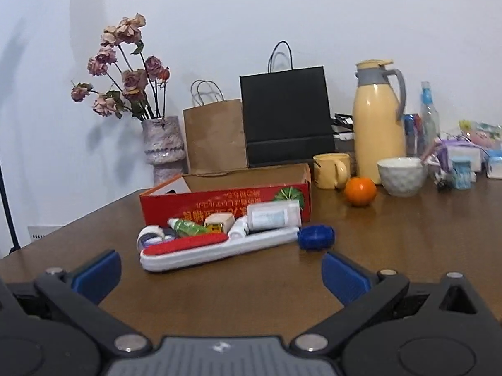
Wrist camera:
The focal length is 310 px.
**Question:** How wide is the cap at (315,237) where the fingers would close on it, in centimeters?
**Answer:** About 5.5 centimeters, judging by the image.

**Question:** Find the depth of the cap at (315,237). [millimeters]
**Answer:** Its depth is about 406 millimeters.

